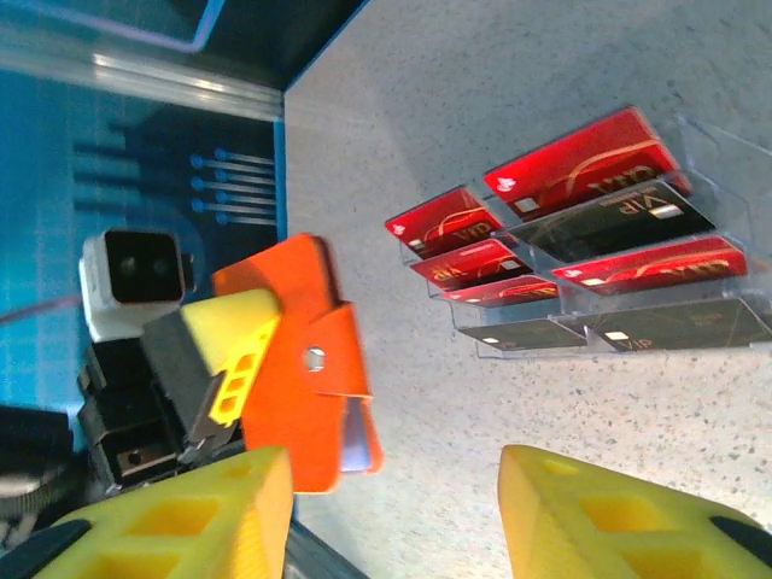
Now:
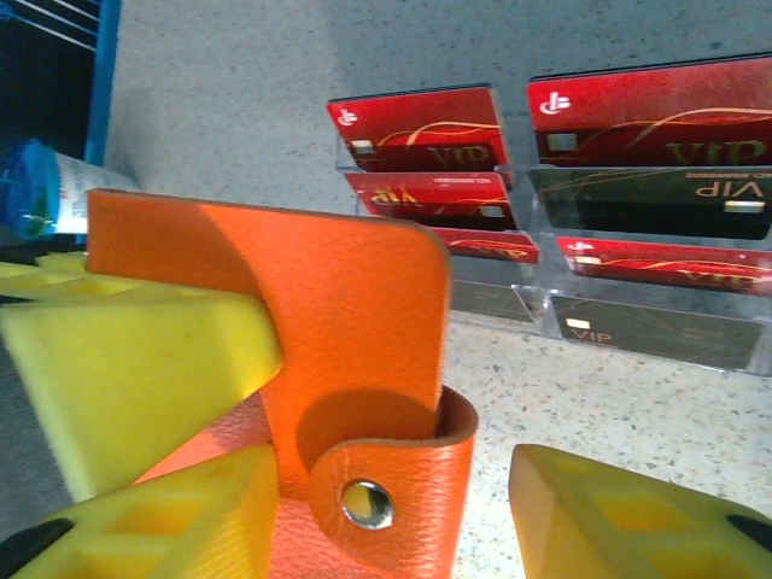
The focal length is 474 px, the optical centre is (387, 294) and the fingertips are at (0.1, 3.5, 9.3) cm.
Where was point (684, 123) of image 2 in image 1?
[591, 170]
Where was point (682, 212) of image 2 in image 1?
[632, 228]
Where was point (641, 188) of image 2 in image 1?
[587, 220]
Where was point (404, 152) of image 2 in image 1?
[441, 240]
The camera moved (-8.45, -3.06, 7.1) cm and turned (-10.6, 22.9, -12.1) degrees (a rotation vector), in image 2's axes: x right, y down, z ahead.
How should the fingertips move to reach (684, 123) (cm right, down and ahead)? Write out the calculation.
Match in image 1: (591, 170)
Lens distortion: small
Corrected for the turn = (591, 170) rotated by (10.6, -22.9, 12.1) degrees = (426, 113)
Disparity in x = 426 - 684 = -258 px
Pixels from centre = 426 - 387 = 39 px
Depth = (focal length × move right - pixels from centre × move ahead) / disparity = (474 × (-8.45) - 39 × 7.1) / (-258) = (-4005.3 - 276.9) / (-258) = -4282.2 / (-258) = 16.6 cm
Right of the camera = (x - centre x) × depth / focal length = (684 - 387) × 16.6 / 474 = 10.4 cm
Down from the camera = (y - centre y) × depth / focal length = (123 - 294) × 16.6 / 474 = -6.0 cm
Offset = (right, down, depth) - fingertips = (10.4, -6.0, 16.6) - (0.1, 3.5, 9.3) = (10.3, -9.5, 7.3) cm
Between the fingers? no
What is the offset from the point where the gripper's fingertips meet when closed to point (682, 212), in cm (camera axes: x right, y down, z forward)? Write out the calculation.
Match in image 1: (632, 228)
Lens distortion: small
Corrected for the turn = (632, 228) rotated by (10.6, -22.9, 12.1) degrees = (445, 178)
Disparity in x = 445 - 682 = -237 px
Pixels from centre = 445 - 387 = 58 px
Depth = (focal length × move right - pixels from centre × move ahead) / disparity = (474 × (-8.45) - 58 × 7.1) / (-237) = (-4005.3 - 411.8) / (-237) = -4417.1 / (-237) = 18.6 cm
Right of the camera = (x - centre x) × depth / focal length = (682 - 387) × 18.6 / 474 = 11.6 cm
Down from the camera = (y - centre y) × depth / focal length = (212 - 294) × 18.6 / 474 = -3.2 cm
Offset = (right, down, depth) - fingertips = (11.6, -3.2, 18.6) - (0.1, 3.5, 9.3) = (11.5, -6.7, 9.3) cm
Between the fingers? no
